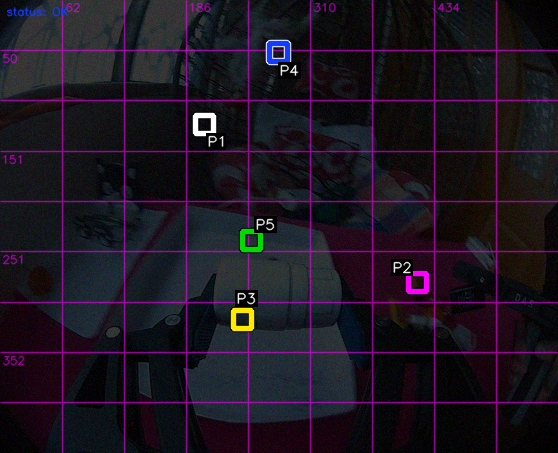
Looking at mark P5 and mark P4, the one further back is mark P4.
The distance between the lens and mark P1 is 22.4 inches.
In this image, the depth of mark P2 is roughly 13.8 inches.
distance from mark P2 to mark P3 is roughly 15.8 inches
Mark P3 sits 3.5 inches from the camera.
